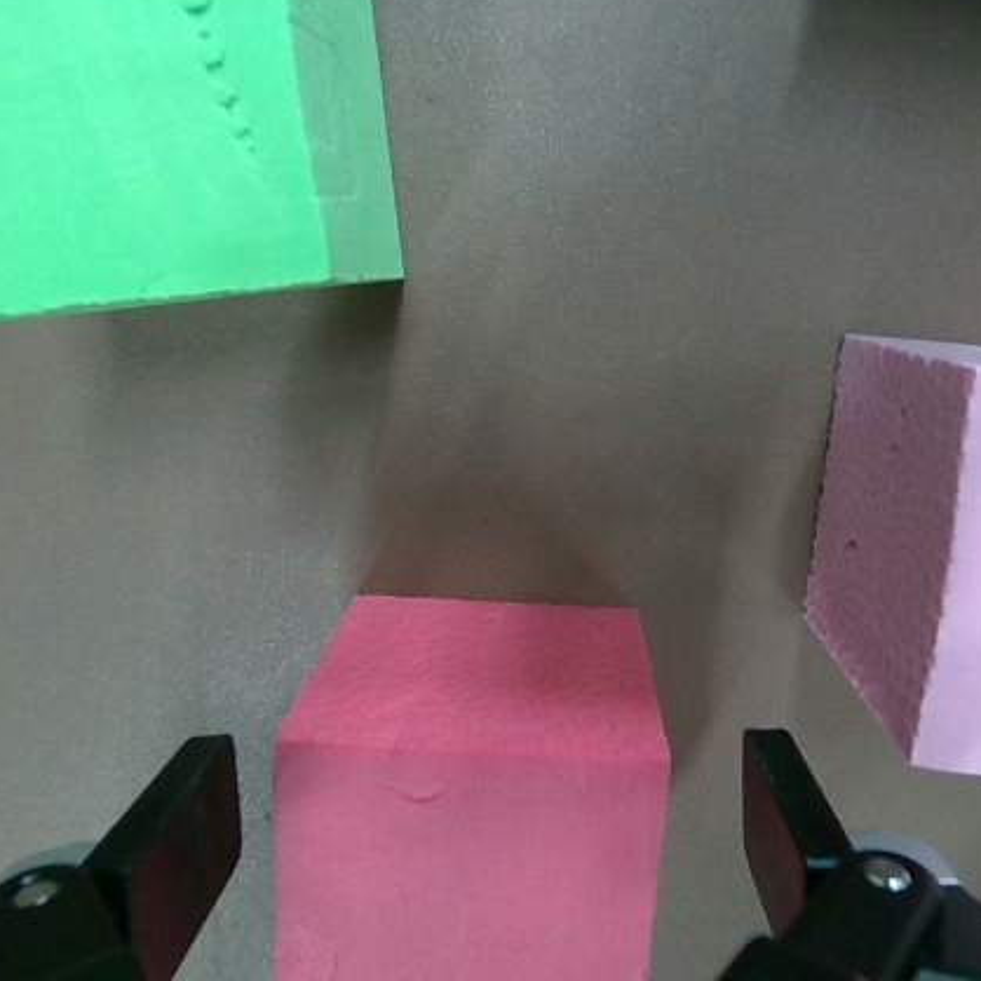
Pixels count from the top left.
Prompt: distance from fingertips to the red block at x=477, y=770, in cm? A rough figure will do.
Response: 4 cm

